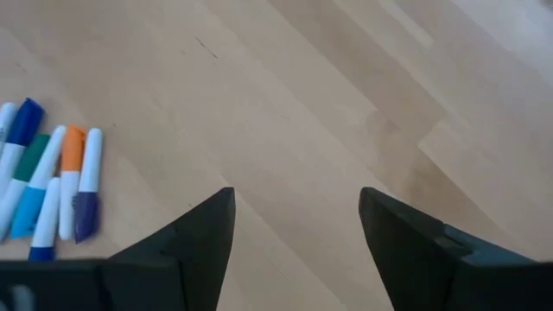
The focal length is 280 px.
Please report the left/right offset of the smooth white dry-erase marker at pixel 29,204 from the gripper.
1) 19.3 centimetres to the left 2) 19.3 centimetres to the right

1

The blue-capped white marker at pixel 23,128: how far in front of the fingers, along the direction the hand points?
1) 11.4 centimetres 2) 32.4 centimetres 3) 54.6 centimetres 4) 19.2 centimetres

1

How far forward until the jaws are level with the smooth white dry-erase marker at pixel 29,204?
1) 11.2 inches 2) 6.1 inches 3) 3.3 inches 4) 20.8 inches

3

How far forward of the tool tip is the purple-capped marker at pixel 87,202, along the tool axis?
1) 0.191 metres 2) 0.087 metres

2

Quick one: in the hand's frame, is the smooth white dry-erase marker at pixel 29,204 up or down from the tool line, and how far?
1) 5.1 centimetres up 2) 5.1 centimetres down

2

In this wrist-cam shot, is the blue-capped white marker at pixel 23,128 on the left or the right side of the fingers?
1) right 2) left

2

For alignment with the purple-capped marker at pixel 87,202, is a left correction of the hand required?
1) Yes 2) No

1

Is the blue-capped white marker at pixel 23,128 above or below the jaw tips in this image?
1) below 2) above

2

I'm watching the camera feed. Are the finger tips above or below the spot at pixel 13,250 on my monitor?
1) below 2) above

2

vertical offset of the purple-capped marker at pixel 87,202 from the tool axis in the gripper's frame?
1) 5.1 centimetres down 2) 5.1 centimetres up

1

